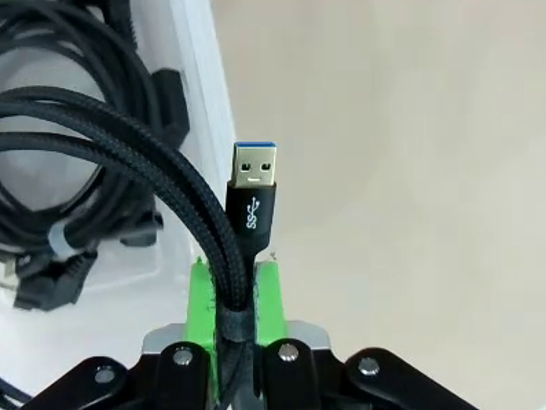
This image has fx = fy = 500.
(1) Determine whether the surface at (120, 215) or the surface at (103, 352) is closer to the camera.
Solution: The surface at (120, 215).
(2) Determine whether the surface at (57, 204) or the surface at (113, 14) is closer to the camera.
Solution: The surface at (113, 14).
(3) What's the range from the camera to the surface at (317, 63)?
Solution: 318 mm.
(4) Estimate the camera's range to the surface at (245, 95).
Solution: 314 mm.
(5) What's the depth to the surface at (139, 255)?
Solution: 318 mm.
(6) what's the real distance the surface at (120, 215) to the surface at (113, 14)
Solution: 109 mm.
